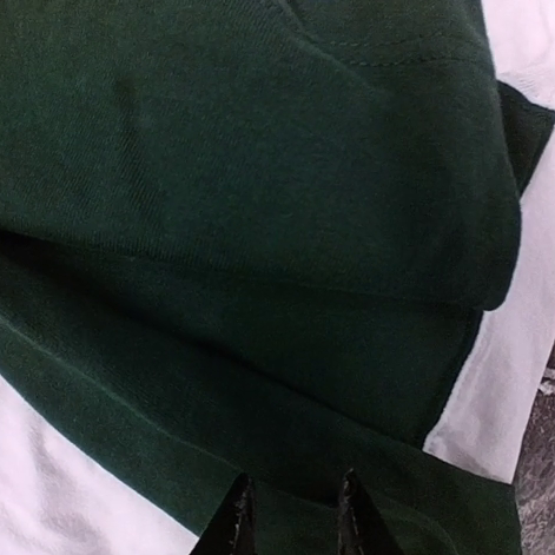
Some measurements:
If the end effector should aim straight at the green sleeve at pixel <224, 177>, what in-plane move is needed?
left 0.6 inches / up 2.9 inches
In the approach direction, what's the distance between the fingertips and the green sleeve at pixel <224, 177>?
0.7 inches
